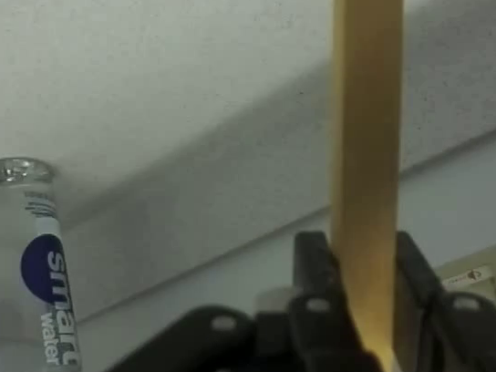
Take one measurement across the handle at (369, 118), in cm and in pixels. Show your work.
Physical size ≈ 1.4 cm
Edge pixels: (333, 118), (400, 119)
Apparent size = √((400 − 333)² + (119 − 118)²) = 67 px
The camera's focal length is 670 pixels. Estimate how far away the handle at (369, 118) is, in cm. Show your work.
Depth = focal length × physical size / apparent size = 670 × 1.4 / 67 = 14.0 cm
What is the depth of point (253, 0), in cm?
46.2
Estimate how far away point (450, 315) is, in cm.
12.3
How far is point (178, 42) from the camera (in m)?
0.487
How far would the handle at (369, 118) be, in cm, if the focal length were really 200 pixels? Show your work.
Depth = focal length × physical size / apparent size = 200 × 1.4 / 67 = 4.2 cm
